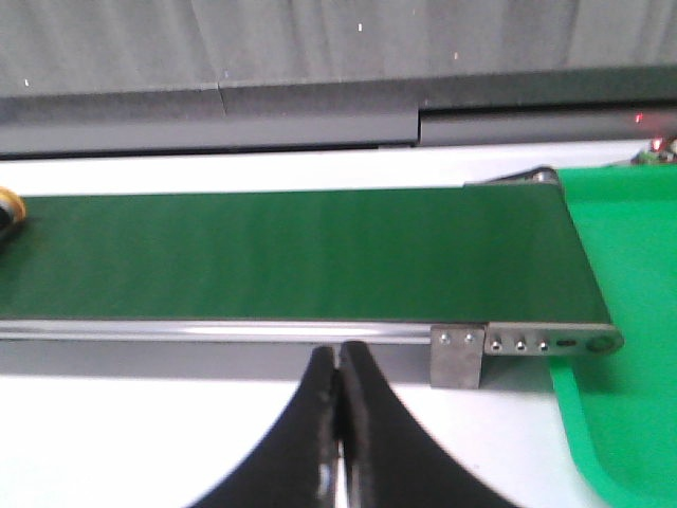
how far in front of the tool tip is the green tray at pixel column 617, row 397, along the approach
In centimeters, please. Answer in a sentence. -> The forward distance from the fingertips along the approach axis to the green tray at pixel column 617, row 397 is 20 cm.
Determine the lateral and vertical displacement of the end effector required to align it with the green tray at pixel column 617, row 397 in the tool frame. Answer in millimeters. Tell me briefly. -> You'd move 185 mm right and 151 mm down.
